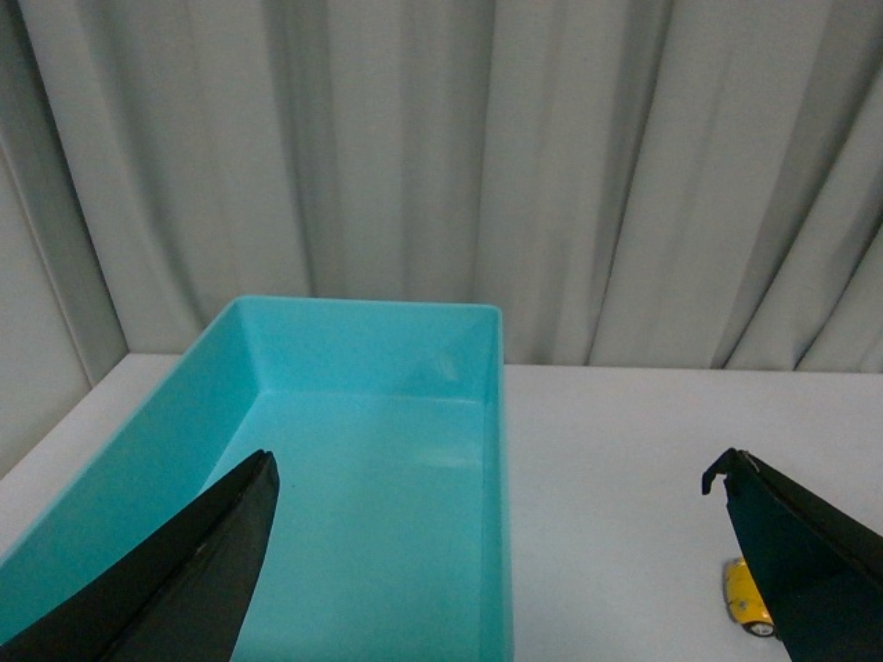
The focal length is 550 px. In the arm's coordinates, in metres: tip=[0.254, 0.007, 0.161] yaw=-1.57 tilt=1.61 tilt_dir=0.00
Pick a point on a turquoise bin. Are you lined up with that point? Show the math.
Turquoise bin: at (373, 399)
Where the gripper would land if lowered vertically: below the image
Error right in the image ≈ -0.066 m
Error up in the image ≈ 0.364 m
Image right, in the arm's axes = (cos(yaw), sin(yaw)) = (cos(-1.57), sin(-1.57)) = (0.001, -1.000)
Image up, in the arm's axes = (-sin(yaw), cos(yaw)) = (1.000, 0.001)
Move = error right × image right + error up × image up = -0.066 × (0.001, -1.000) + 0.364 × (1.000, 0.001) = (0.364, 0.066) m
New position = tip + move = (0.254, 0.007) + (0.364, 0.066) = (0.618, 0.073) m
Distance to move = √(0.364² + 0.066²) = 0.370 m
Lined up (within 0.02 m)? 0.370 ≥ 0.02, so no
